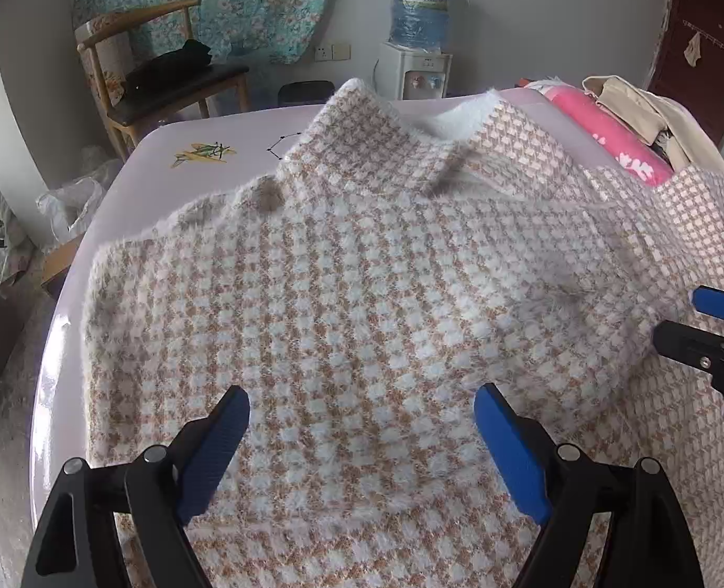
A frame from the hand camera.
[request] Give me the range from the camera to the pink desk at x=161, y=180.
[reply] 25.2 centimetres or so.
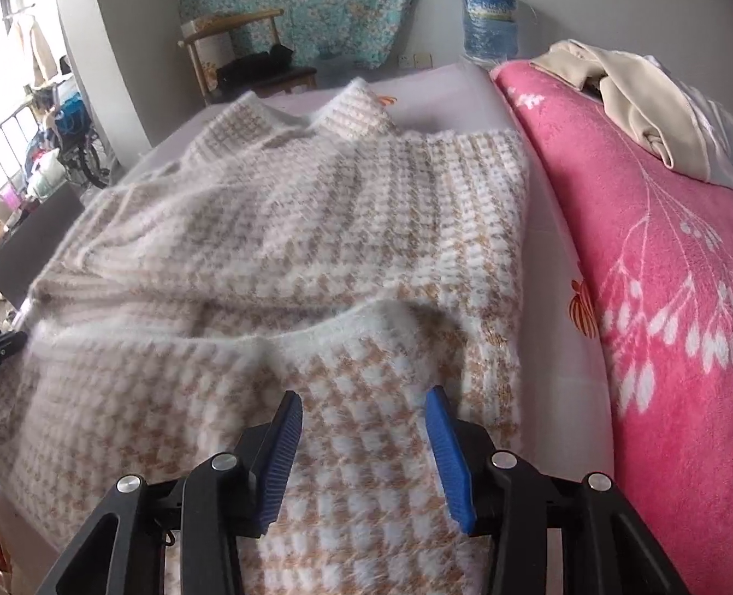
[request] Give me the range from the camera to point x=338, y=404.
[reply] 13.2 centimetres or so.
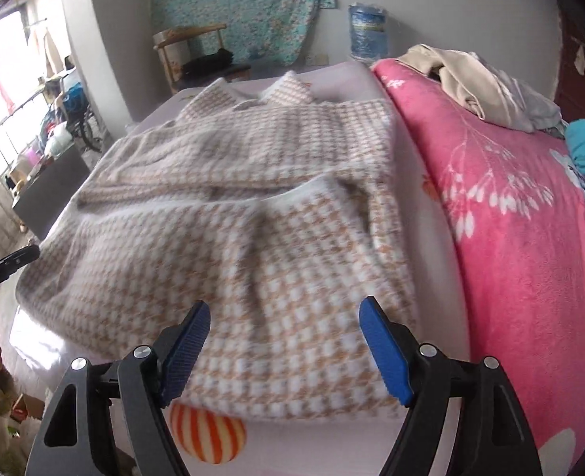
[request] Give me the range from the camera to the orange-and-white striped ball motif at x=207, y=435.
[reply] 12.1 centimetres or so.
